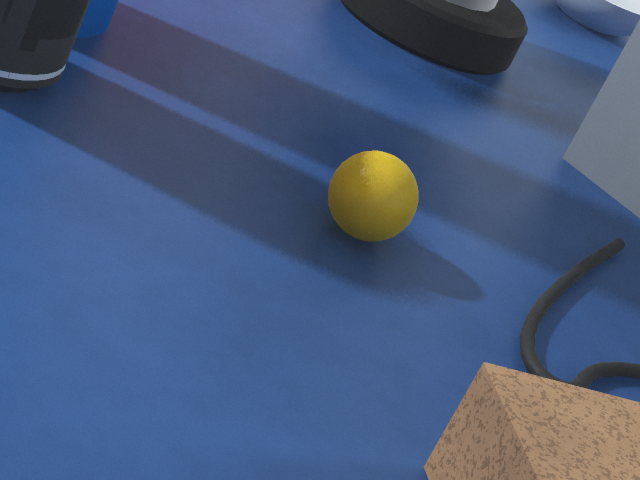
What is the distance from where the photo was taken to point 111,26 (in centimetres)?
82.5

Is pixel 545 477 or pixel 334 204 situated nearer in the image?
pixel 545 477

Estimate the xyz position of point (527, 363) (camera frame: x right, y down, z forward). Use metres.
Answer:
(0.092, 0.055, 0.682)

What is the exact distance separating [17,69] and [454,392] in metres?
0.244

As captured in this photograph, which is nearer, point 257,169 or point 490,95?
point 257,169

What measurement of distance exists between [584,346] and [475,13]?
1.136 feet

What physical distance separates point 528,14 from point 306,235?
557mm

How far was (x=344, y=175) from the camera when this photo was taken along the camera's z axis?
0.709 metres

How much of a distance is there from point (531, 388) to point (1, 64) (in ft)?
0.946

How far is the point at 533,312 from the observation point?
72.4cm

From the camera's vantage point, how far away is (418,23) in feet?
3.244

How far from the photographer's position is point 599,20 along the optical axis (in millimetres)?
1225

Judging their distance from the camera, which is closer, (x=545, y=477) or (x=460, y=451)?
(x=545, y=477)

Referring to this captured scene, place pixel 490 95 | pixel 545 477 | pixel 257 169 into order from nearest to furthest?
1. pixel 545 477
2. pixel 257 169
3. pixel 490 95

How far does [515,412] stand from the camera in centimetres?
53.5

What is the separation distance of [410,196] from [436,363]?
0.299 feet

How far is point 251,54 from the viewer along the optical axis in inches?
34.53

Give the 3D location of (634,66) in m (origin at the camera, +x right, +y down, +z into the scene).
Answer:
(0.187, -0.103, 0.913)

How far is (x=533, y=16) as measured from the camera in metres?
1.209

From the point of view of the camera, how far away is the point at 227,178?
0.724 m

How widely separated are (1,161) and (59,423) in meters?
0.172

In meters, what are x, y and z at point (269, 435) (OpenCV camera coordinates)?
(-0.018, 0.071, 0.556)

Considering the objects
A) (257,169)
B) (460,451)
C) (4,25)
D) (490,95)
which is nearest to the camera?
(460,451)
